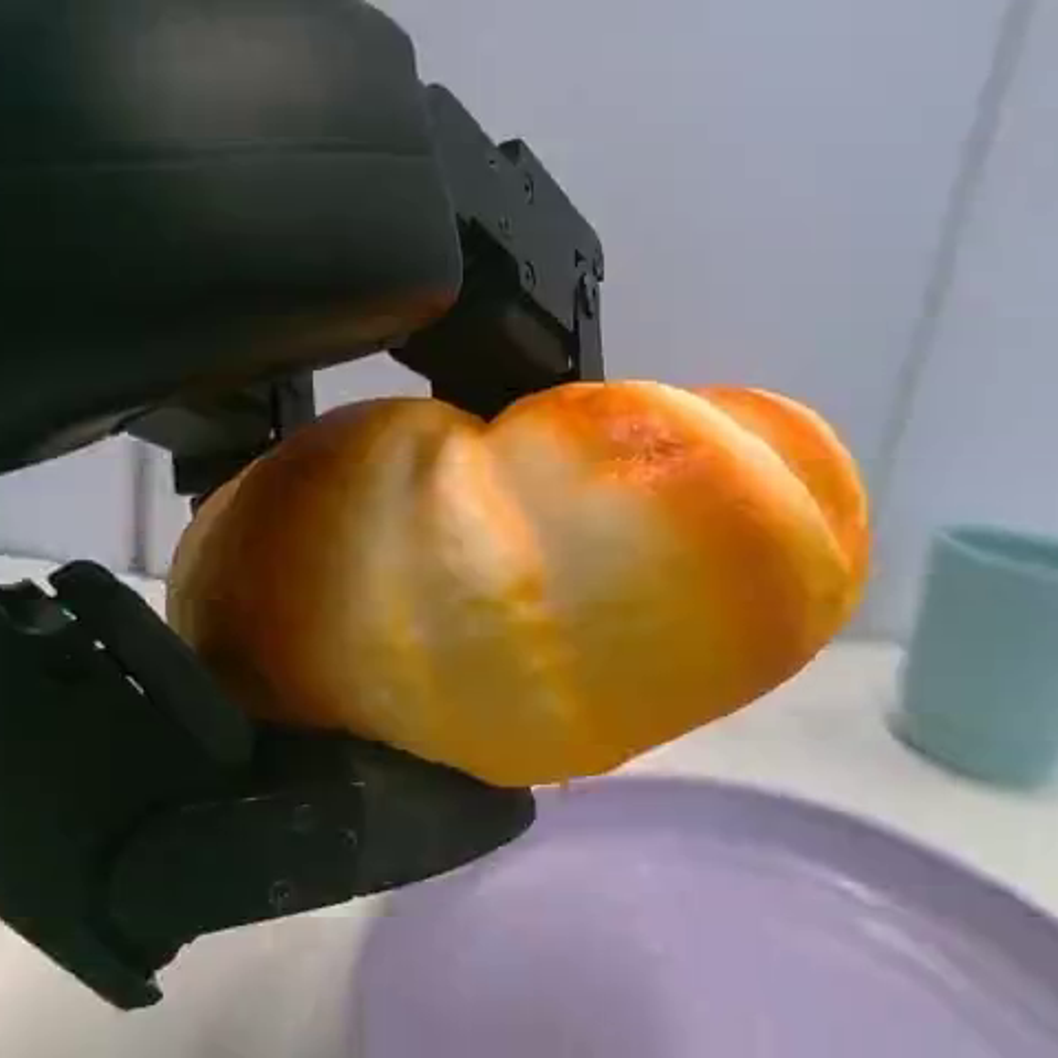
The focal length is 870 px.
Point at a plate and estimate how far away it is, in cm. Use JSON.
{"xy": [750, 951], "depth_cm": 24.8}
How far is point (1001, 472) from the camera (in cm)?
46.8
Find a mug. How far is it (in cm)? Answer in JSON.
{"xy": [1015, 649], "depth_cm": 34.7}
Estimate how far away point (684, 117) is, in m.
0.404
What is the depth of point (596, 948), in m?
0.242
